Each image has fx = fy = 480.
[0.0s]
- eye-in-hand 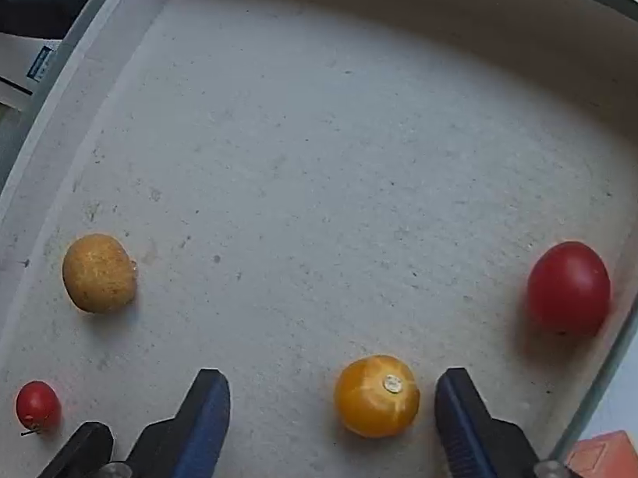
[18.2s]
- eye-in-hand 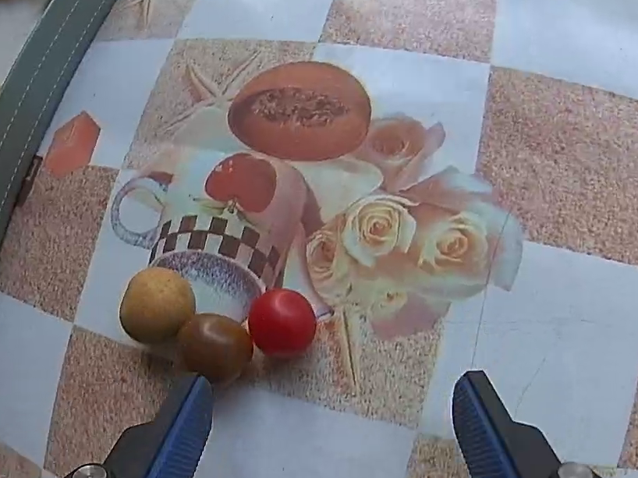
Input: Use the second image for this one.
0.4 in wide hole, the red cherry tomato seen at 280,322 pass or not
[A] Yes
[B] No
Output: B
